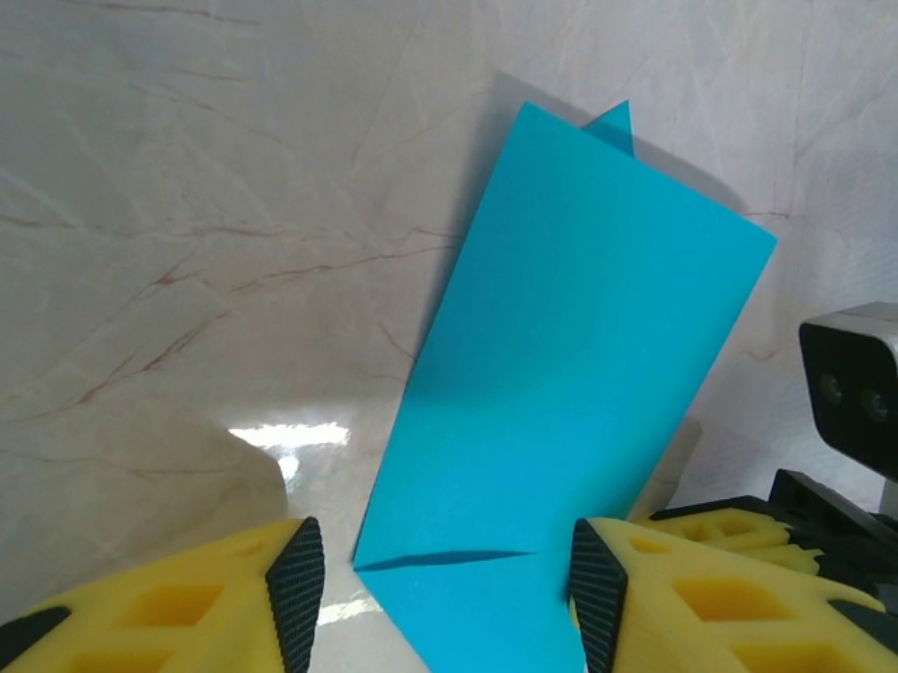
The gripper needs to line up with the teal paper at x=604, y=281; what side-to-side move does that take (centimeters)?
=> 3.6 cm right
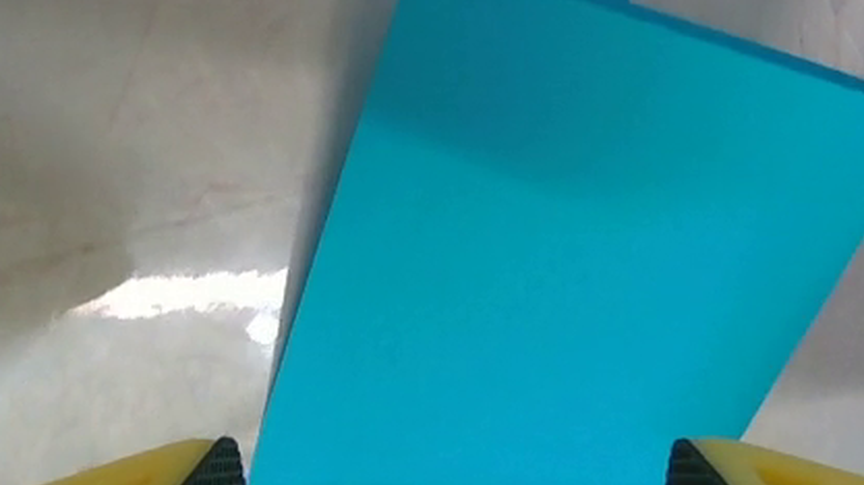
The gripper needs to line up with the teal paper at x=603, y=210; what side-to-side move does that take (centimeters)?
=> 2.4 cm right
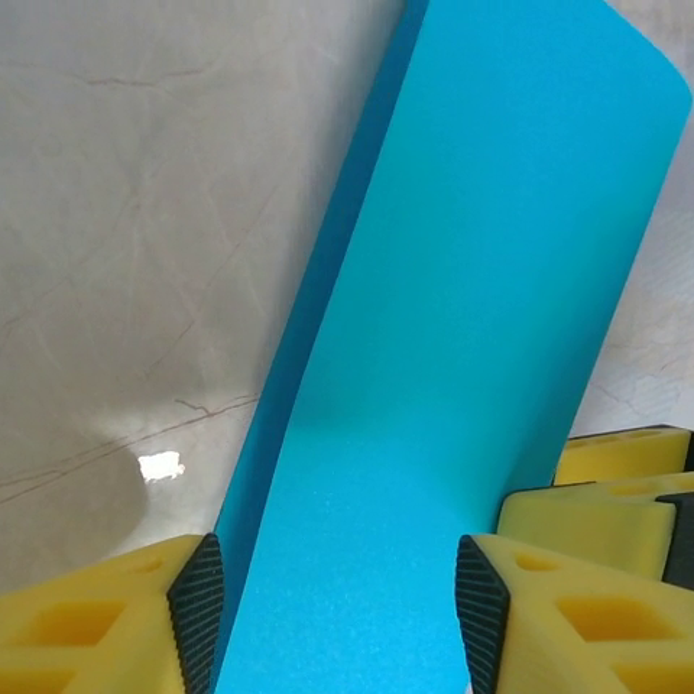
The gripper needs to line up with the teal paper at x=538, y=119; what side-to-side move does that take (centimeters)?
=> 4.2 cm right
